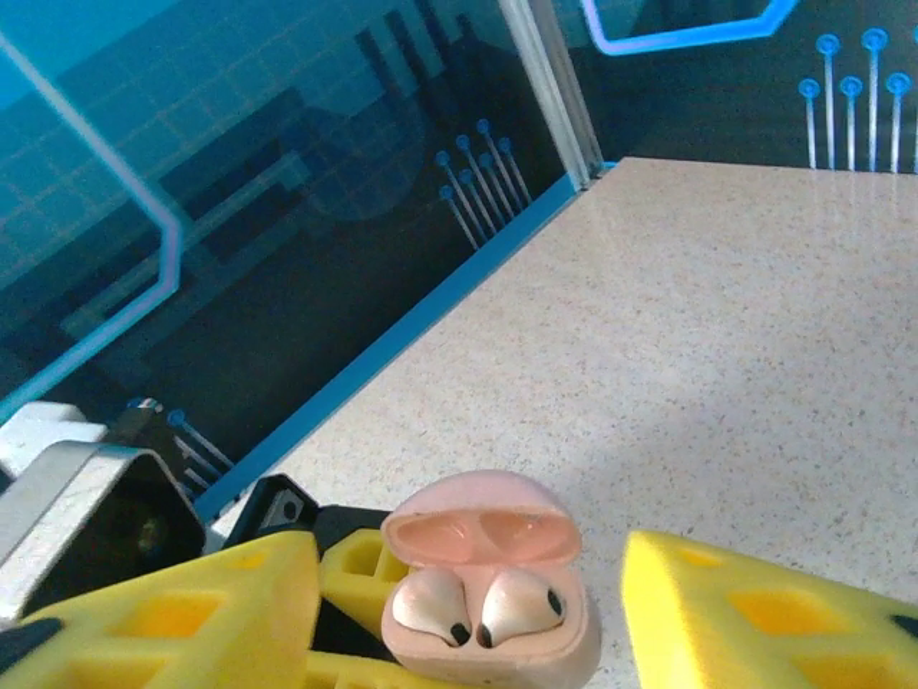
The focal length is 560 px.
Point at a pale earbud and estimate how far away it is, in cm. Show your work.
Position in the image: (428, 603)
Edge pixels: (399, 587), (468, 615)
Apparent size = sqrt((468 - 399)^2 + (615 - 587)^2) = 74 px
Physical size: about 1.6 cm
Distance = focal length * physical size / apparent size = 560 * 1.6 / 74 = 12.1 cm
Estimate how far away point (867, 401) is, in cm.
38.3
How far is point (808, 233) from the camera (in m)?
0.521
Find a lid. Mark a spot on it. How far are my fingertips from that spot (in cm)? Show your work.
Where the fingertips would meet: at (469, 559), depth: about 9.3 cm
Lid: at (476, 517), depth: about 12.4 cm
Ahead = object depth - fingertip depth = 12.4 - 9.3 = 3.1 cm
Right of the fingertips: about 0.2 cm
Down from the fingertips: about 0.2 cm
Total distance = sqrt(ahead^2 + right^2 + down^2) = sqrt(3.1^2 + 0.2^2 + 0.2^2) = 3.1 cm
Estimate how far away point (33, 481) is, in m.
0.114
